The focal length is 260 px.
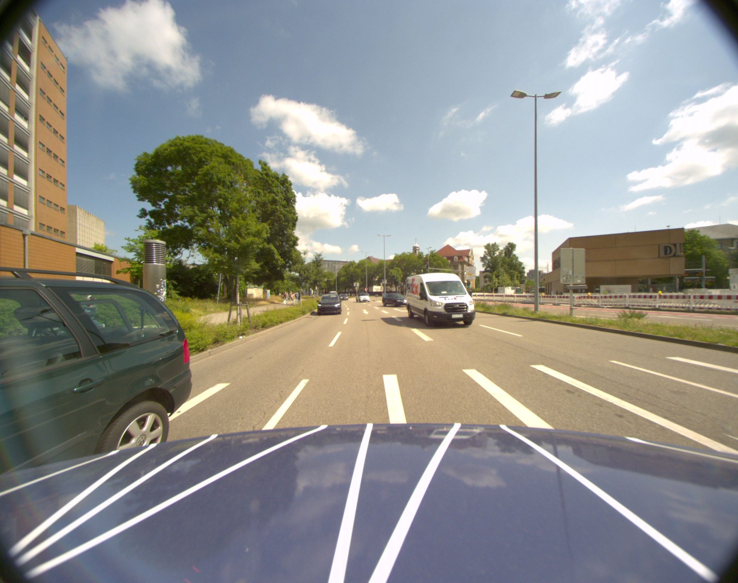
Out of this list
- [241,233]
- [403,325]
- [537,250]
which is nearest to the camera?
[241,233]

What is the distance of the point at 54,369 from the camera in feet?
5.83

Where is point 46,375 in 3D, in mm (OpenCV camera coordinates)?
(-2290, 574, 1830)

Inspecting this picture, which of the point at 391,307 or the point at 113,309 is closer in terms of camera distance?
the point at 113,309

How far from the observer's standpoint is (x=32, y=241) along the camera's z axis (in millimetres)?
14822

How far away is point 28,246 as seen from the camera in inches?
580

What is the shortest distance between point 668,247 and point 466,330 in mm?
31780

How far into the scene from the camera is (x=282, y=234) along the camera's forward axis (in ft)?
103

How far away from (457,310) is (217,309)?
1803 cm

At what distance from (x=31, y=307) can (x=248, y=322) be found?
926 cm

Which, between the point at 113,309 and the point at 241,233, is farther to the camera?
the point at 241,233

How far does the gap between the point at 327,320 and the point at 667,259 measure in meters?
34.9

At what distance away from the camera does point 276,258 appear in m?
28.4

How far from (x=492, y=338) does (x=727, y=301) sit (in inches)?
687

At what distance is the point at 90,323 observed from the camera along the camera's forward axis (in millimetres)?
2211

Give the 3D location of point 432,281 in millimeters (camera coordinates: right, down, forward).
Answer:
(2951, -625, 12411)

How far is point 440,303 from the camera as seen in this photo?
1094 centimetres

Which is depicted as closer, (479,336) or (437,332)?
(479,336)

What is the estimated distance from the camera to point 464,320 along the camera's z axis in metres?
10.8

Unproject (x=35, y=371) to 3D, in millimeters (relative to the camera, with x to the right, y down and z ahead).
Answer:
(-2303, 530, 1783)

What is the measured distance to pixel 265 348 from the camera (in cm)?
835

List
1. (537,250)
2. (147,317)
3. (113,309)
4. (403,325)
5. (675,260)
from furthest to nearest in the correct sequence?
(675,260) > (537,250) > (403,325) > (147,317) > (113,309)

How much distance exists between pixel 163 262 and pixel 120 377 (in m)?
15.2
